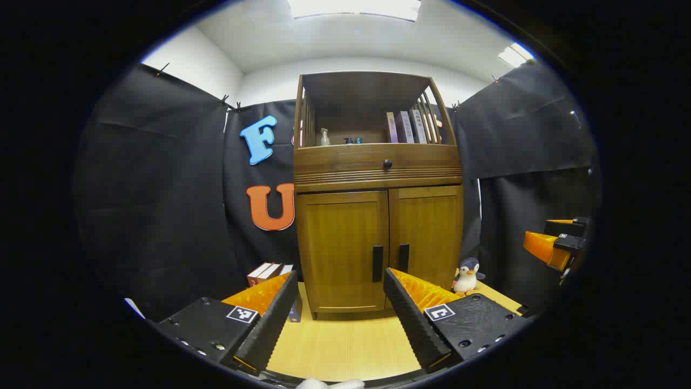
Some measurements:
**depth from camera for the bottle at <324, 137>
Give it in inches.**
31.7

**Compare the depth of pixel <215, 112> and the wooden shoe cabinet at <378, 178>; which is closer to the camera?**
wooden shoe cabinet at <378, 178>

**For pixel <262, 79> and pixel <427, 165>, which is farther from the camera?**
pixel <262, 79>

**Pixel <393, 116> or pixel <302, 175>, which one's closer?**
pixel <302, 175>

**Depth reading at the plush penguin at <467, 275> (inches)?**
17.2

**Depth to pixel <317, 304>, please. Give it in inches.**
19.7

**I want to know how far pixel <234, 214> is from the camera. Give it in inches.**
34.9

